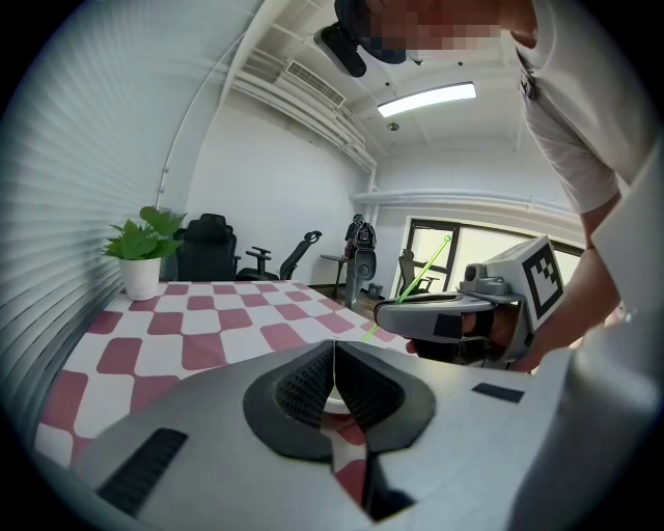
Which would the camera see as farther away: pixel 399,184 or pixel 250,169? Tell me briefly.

Given pixel 399,184 and pixel 250,169, the farther one from the lens is pixel 399,184.

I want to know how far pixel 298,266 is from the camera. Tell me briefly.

The range from the camera to pixel 298,266 is 9 feet.

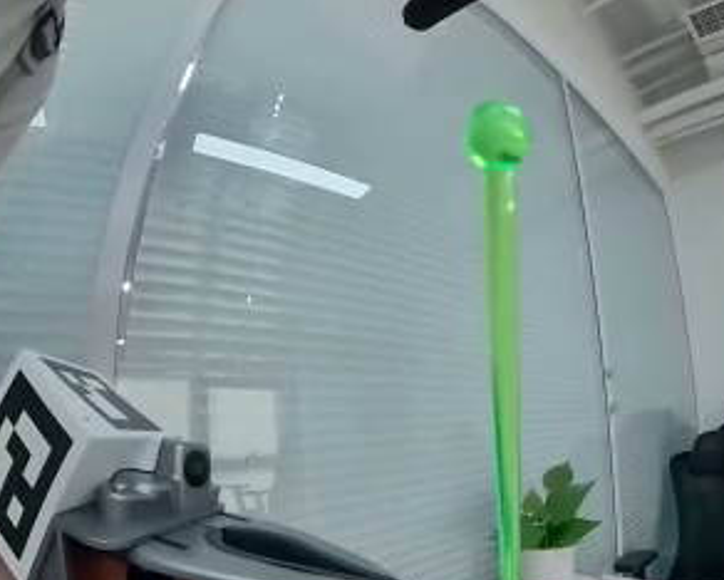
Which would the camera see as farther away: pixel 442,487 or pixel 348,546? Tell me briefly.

Given pixel 442,487 and pixel 348,546, the farther one from the lens is pixel 442,487.

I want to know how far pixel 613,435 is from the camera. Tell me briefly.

The range from the camera to pixel 613,435 is 3 feet.

